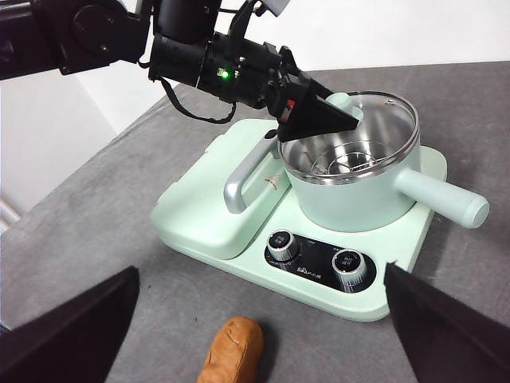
the lid seen at <340, 157> lateral position vs fingertips (mm; positive means right) = 98
TCP lateral offset to the steel pot seen at <356, 179> (mm; positive means right) = 96
the lid seen at <340, 157> observed depth (mm) = 446
